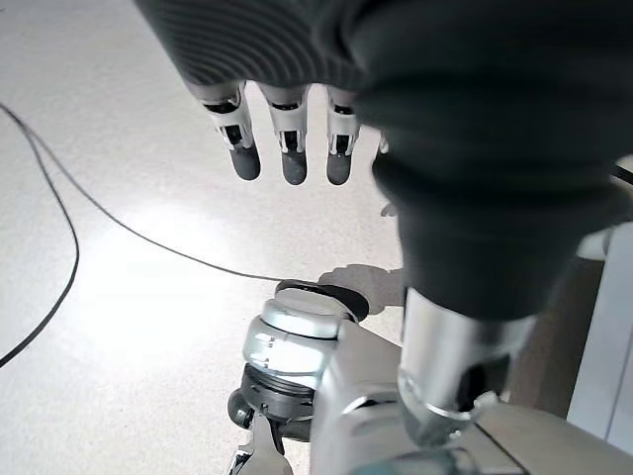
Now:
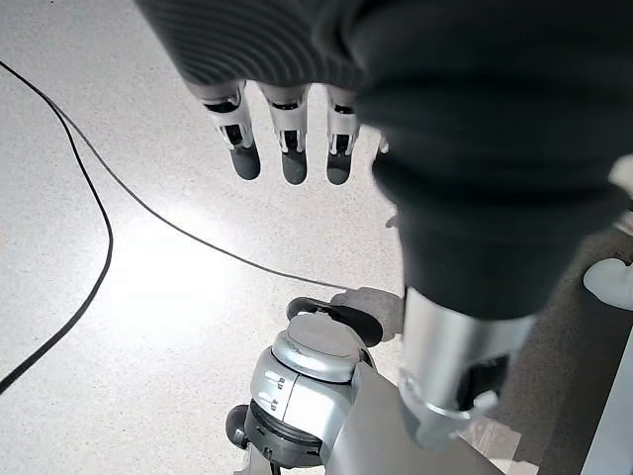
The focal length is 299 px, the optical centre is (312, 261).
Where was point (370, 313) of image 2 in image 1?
[356, 289]
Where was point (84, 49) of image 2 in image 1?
[41, 54]
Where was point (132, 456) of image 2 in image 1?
[136, 451]
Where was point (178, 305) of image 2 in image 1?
[165, 300]
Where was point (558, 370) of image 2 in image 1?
[538, 324]
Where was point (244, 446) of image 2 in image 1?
[247, 426]
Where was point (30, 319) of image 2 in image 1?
[19, 329]
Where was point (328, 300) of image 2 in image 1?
[316, 280]
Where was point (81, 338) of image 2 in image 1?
[73, 343]
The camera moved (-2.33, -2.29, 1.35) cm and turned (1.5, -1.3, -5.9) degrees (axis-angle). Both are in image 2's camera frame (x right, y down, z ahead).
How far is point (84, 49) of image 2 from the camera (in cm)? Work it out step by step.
Match in image 1: (41, 54)
Lens distortion: small
Without the rotation = (41, 54) rotated by (-1.5, 1.3, 5.9) degrees = (79, 44)
Shift in x = 79 - 84 = -5 px, too small to triangulate
Estimated depth ≈ 65.0 cm
